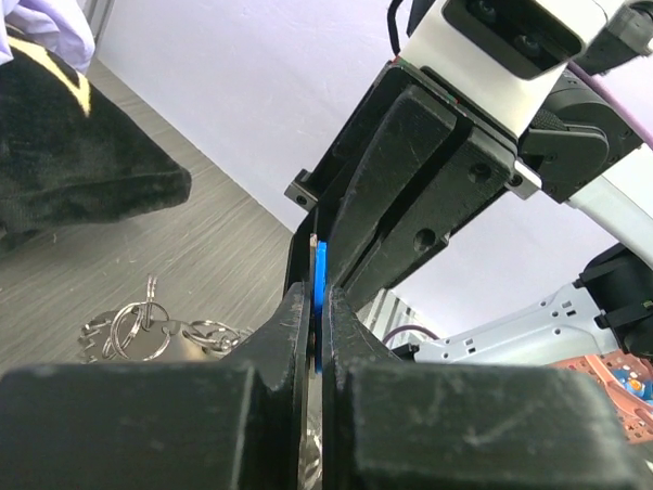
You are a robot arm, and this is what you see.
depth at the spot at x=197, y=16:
706 mm.
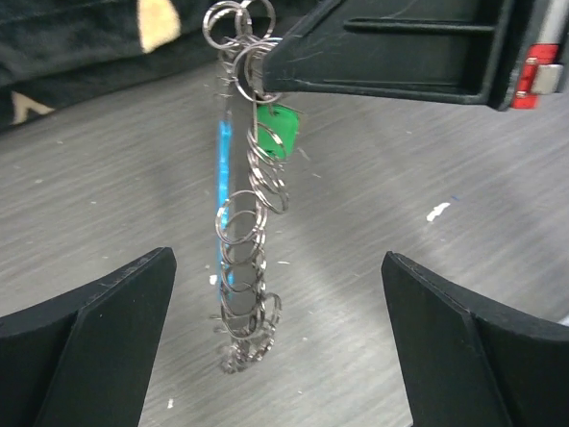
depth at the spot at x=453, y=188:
401 mm.
